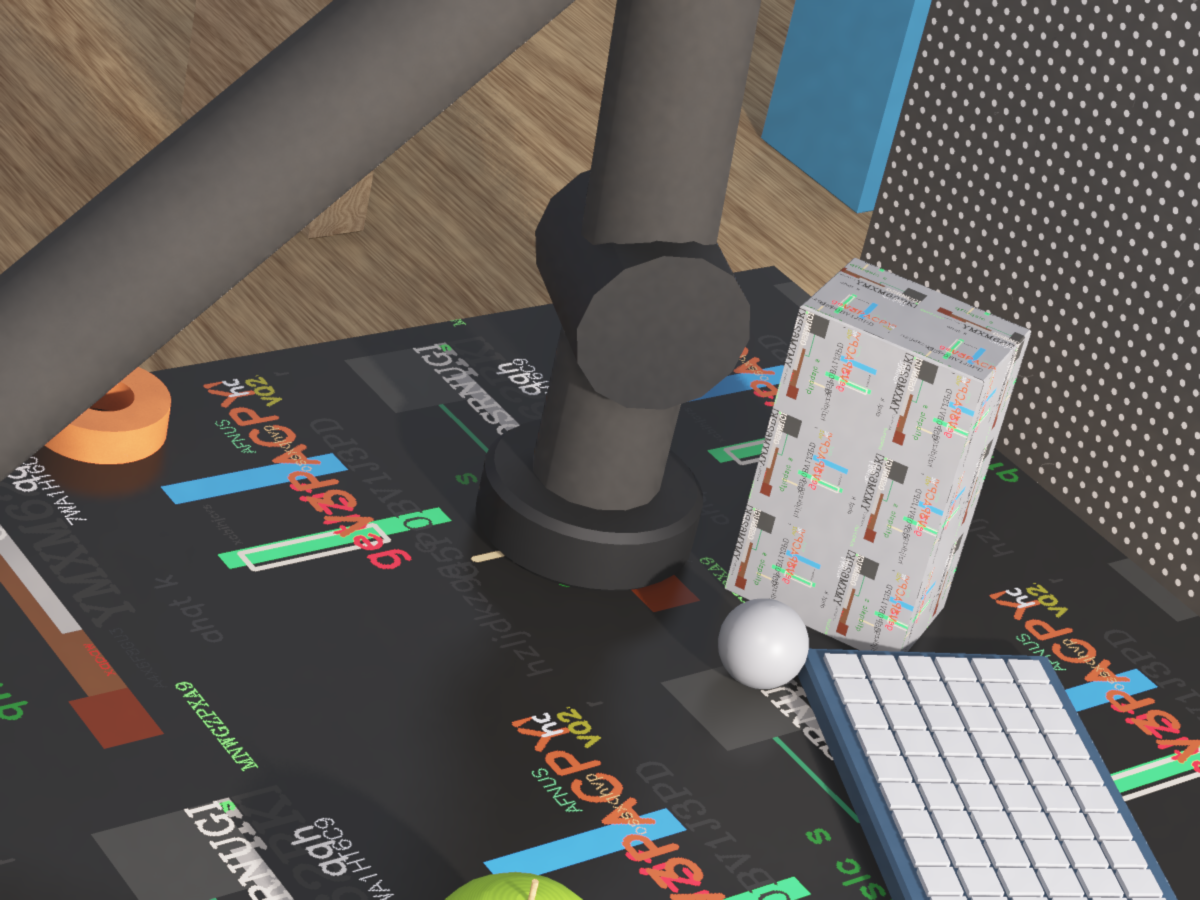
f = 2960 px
Is the distance from the camera to the box near (875, 456) greater than the distance to pixel (1174, 515)? Write 1 for yes and 0 for no.
0

Range to pixel (930, 880)?
1.3 metres.

Is distance camera to the ball near (763, 643) smaller than 3 metres? Write 1 for yes and 0 for no.
1

Pixel (801, 45) is how far from the camera?
3.3 metres.

is pixel (31, 465) nearer to camera compared to pixel (324, 130)
Write 1 for yes and 0 for no.
0

the depth at pixel (619, 11)?
1.3 metres.

Need depth of pixel (1024, 873) from the camera.
1.3 metres.

